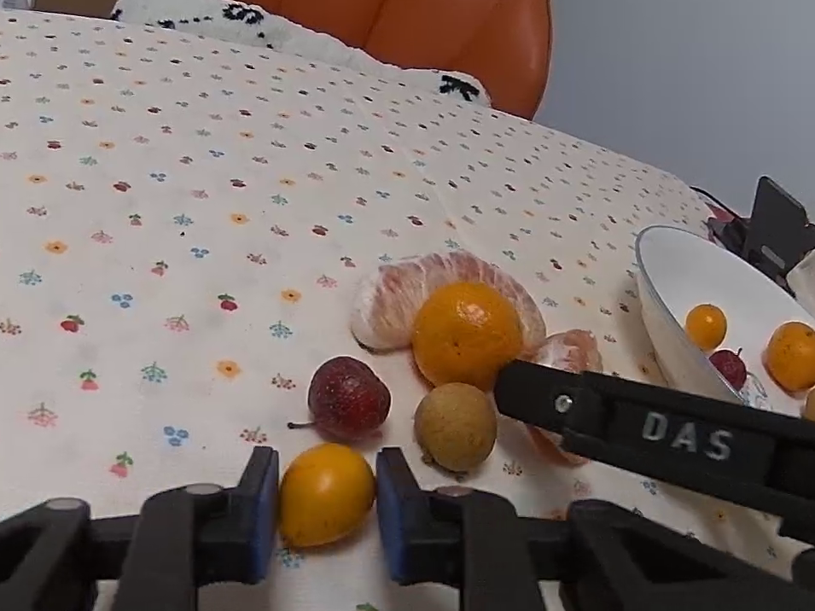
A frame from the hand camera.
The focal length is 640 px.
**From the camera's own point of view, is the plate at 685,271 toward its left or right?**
Right

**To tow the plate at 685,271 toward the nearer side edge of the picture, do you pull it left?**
No

